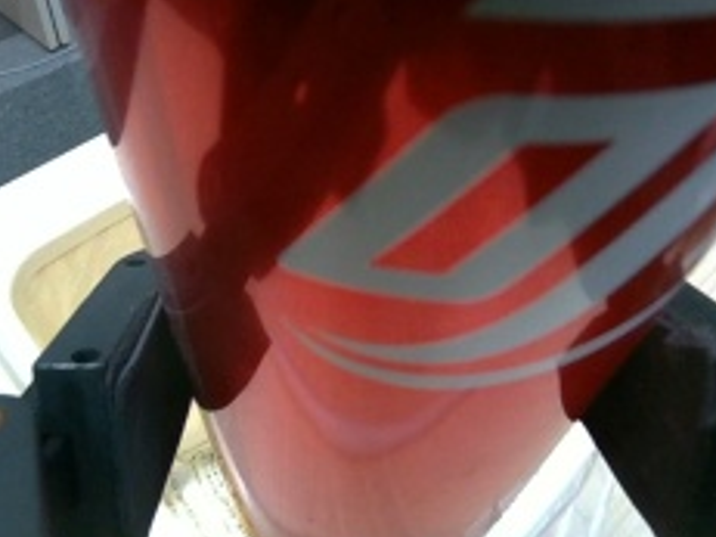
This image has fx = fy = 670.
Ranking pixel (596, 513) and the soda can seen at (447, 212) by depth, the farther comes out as pixel (596, 513).
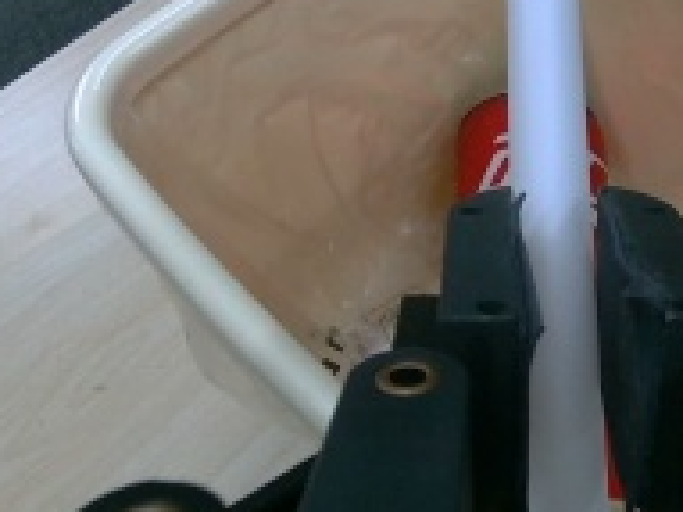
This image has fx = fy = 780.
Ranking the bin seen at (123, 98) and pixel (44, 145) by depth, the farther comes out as pixel (44, 145).
